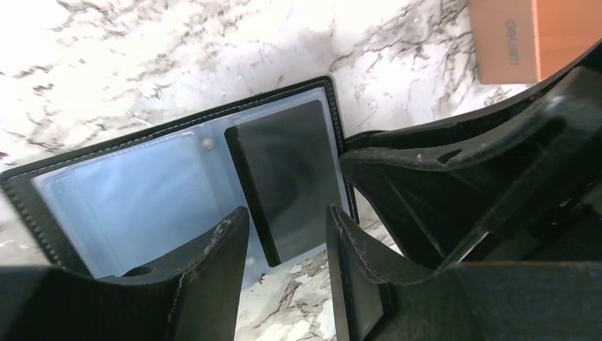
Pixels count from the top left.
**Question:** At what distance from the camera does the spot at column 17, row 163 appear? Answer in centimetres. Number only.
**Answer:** 12.4

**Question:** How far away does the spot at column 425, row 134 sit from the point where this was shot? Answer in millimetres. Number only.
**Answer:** 156

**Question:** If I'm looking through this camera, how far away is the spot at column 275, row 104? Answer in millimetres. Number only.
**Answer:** 161

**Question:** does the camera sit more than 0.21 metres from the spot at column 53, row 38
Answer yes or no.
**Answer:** No.

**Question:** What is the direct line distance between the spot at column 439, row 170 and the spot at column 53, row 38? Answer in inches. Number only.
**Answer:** 6.4

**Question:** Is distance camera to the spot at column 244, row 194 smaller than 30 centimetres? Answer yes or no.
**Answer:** Yes.

